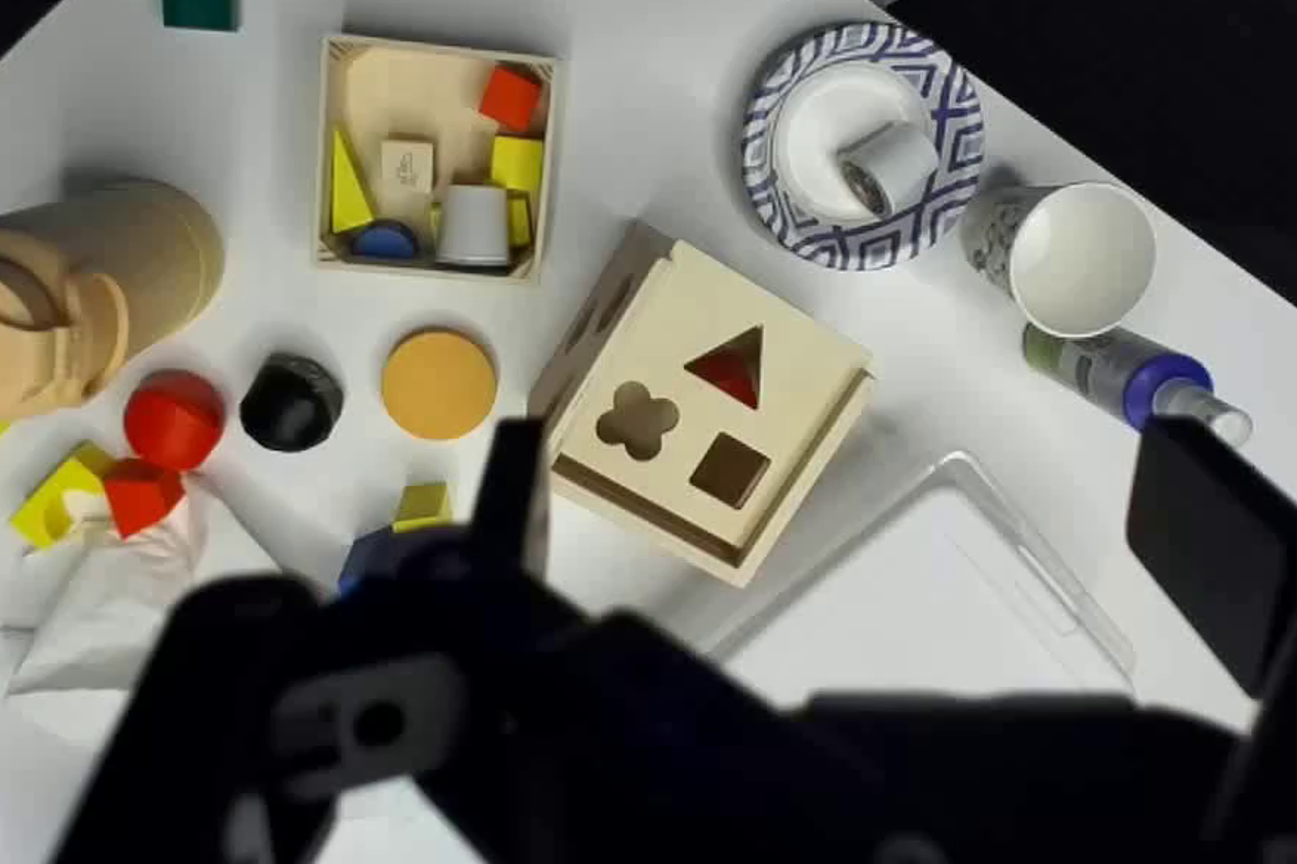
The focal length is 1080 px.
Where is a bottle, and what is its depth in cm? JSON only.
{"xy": [152, 260], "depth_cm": 55.6}
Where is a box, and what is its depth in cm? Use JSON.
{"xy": [937, 597], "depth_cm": 64.8}
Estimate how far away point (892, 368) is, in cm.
73.4
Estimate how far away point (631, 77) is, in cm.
67.5
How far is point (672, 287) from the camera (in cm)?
57.9
